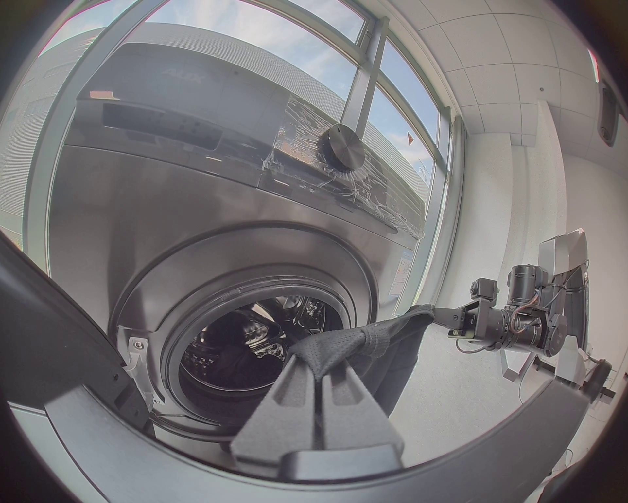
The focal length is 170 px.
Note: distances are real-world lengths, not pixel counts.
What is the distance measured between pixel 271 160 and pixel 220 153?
0.046 metres

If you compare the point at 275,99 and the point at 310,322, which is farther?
the point at 310,322

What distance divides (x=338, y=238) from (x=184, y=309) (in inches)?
7.90

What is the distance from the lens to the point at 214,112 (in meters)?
0.104

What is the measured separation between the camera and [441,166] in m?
1.672

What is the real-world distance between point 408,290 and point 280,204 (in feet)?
6.657

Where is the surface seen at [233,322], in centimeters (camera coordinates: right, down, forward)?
(-25.9, 22.9, 49.2)

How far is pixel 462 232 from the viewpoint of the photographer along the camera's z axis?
1724mm

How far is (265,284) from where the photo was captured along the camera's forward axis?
0.189 m

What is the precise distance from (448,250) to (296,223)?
2.249 metres

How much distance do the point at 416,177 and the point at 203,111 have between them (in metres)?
1.935

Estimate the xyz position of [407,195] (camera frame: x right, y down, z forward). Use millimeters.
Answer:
(184, -110, 298)

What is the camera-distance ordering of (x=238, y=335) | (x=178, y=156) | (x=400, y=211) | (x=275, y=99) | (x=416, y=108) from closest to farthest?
(x=178, y=156) < (x=275, y=99) < (x=400, y=211) < (x=238, y=335) < (x=416, y=108)

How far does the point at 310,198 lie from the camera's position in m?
0.185

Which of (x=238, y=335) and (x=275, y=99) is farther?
(x=238, y=335)

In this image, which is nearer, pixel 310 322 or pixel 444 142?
pixel 310 322

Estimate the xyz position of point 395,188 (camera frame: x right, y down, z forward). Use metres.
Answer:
(0.141, -0.108, 0.267)

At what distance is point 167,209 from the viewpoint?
112mm

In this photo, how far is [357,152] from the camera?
0.614 feet

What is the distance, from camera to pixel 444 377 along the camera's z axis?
0.842m

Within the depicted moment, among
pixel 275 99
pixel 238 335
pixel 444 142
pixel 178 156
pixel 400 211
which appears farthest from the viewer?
pixel 444 142

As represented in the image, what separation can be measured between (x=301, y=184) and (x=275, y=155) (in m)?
0.042
